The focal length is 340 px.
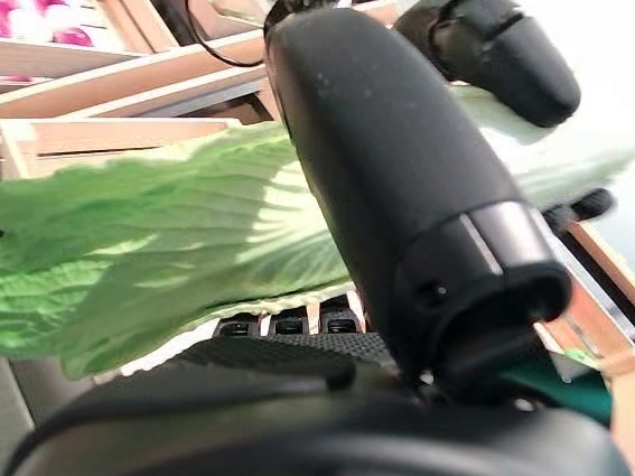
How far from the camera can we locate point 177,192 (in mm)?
119

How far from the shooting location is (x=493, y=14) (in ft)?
0.42

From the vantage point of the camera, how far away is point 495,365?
2.23 inches

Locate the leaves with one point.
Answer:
[165, 245]

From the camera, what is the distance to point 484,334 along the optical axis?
0.188 ft
